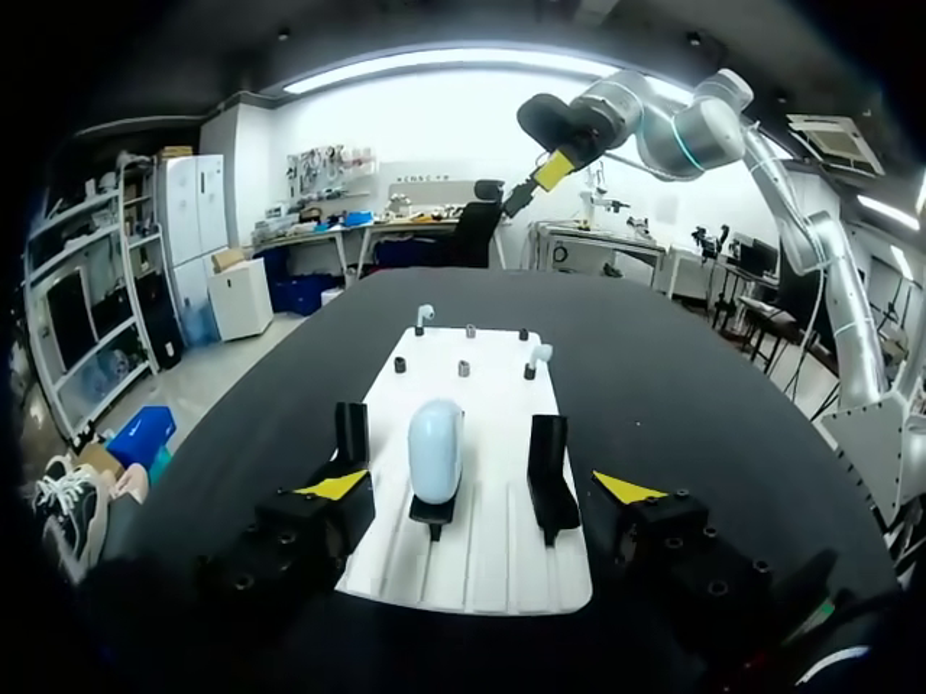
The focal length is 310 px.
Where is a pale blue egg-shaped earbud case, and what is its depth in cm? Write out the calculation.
Location: (436, 430)
Endpoints: (408, 451), (460, 451)
Apparent span = 460 - 408 = 52 px
Real span ~ 2.4 cm
Depth = focal length * real span / apparent span = 310 * 2.4 / 52 = 14.3 cm
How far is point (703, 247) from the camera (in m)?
2.258
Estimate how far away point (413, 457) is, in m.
0.133
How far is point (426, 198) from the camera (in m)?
2.700
